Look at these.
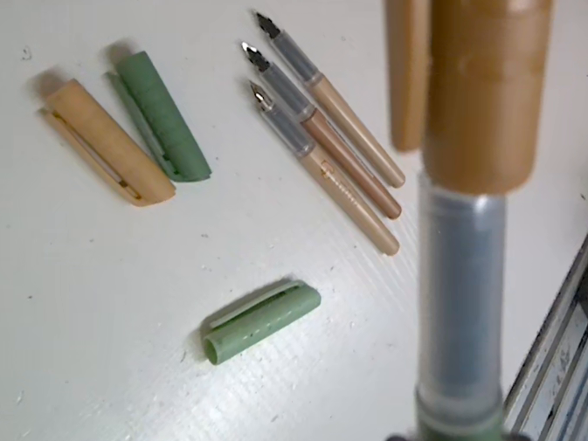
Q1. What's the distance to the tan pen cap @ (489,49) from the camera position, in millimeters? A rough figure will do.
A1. 51 millimetres

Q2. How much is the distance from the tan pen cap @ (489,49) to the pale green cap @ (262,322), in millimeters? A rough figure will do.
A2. 252 millimetres

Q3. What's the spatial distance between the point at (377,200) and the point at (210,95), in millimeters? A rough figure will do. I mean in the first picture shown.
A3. 107 millimetres

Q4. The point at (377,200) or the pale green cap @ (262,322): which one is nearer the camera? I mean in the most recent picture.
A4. The pale green cap @ (262,322)

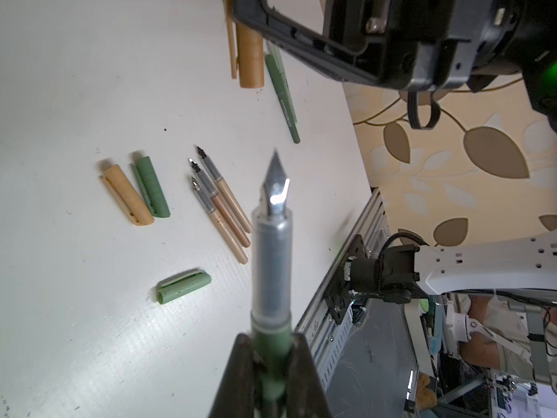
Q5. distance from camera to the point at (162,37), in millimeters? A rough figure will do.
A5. 284 millimetres

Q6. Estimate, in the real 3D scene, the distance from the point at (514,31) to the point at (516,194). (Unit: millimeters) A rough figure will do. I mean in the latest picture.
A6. 642 millimetres

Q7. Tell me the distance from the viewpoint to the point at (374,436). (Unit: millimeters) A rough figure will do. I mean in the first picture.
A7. 341 millimetres

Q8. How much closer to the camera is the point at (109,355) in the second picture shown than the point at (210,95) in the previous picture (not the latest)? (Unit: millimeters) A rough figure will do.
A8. 70 millimetres

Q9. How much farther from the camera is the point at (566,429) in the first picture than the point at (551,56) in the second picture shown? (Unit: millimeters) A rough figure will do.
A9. 267 millimetres

